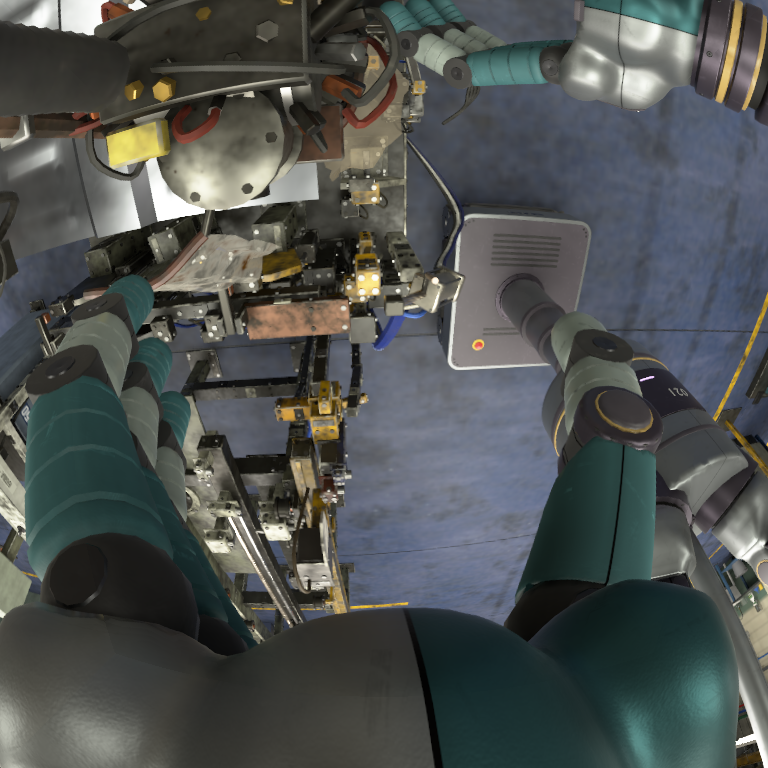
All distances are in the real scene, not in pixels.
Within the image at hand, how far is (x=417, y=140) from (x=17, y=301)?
2122mm

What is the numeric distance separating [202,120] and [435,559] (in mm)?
3308

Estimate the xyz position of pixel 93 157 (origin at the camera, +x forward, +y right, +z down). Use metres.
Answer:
(0.245, -0.257, -0.200)

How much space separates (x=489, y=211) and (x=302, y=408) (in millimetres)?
909

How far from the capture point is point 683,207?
4.780ft

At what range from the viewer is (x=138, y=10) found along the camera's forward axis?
0.518ft

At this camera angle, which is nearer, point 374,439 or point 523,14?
point 523,14

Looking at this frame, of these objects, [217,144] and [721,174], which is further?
[721,174]

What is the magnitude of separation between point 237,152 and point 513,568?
386.5 centimetres

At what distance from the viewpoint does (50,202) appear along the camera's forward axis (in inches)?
24.78

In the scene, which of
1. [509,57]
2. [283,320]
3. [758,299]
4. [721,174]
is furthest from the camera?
[758,299]

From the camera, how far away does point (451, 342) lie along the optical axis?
1.51m

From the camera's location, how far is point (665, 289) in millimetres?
1731

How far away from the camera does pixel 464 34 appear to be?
250mm

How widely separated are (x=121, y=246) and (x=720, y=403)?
3.73m

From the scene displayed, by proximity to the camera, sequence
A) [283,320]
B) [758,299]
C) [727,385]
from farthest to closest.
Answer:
1. [727,385]
2. [758,299]
3. [283,320]

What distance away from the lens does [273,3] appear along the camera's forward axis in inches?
6.96

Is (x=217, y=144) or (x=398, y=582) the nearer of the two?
(x=217, y=144)

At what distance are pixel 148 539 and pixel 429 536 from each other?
299.6cm

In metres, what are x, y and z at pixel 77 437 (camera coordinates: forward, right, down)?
(0.069, -0.068, 0.012)

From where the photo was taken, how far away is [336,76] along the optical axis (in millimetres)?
265

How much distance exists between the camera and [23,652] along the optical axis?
0.086ft

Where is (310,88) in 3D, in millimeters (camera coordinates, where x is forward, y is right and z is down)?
(251, -58, -233)
